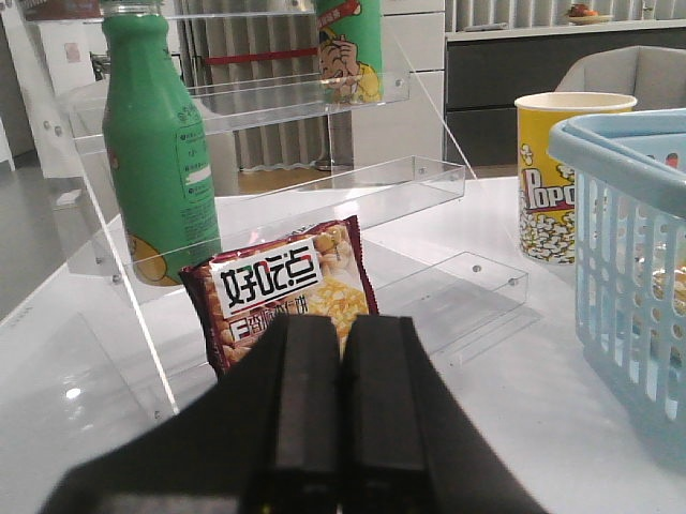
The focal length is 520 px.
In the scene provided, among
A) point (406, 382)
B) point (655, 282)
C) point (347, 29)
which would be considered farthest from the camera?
point (347, 29)

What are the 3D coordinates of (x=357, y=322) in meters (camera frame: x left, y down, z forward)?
(-0.003, 0.018, 0.107)

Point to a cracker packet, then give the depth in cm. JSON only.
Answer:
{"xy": [284, 289], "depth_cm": 36.8}

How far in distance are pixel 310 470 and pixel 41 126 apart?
466 mm

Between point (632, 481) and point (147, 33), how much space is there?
40.4cm

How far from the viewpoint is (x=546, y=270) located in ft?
1.921

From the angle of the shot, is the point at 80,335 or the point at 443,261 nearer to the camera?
the point at 80,335

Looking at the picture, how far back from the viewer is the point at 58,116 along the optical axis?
0.388m

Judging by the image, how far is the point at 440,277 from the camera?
23.08 inches

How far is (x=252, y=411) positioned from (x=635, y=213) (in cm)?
31.0

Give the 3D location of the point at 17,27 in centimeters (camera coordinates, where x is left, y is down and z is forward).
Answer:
(25.7, -16.2, 41.7)

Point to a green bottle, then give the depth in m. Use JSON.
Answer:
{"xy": [159, 150], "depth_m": 0.342}

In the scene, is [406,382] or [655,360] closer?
[406,382]

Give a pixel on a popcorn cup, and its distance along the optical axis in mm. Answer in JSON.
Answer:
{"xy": [558, 176], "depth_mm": 558}

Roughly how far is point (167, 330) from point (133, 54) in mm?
281

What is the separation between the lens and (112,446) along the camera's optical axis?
1.218ft

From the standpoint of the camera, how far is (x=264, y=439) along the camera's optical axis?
7.1cm

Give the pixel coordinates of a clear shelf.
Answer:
(322,192)

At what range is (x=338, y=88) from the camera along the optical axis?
510 mm

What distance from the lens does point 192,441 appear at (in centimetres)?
6.9

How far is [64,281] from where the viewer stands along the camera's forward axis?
24.91 inches
